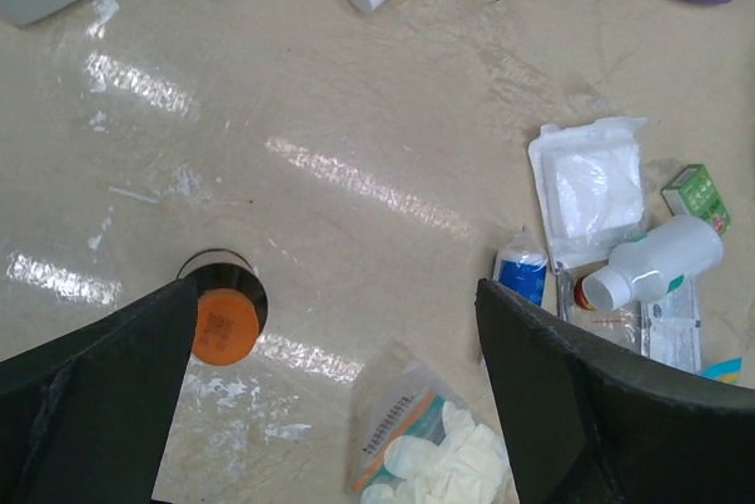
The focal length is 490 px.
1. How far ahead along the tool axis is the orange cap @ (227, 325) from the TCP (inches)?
~0.5 inches
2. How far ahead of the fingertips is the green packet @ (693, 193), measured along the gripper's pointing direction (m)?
~0.178 metres
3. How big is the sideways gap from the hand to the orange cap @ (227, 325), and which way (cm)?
4.5 centimetres left
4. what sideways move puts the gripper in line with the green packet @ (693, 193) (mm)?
269 millimetres right
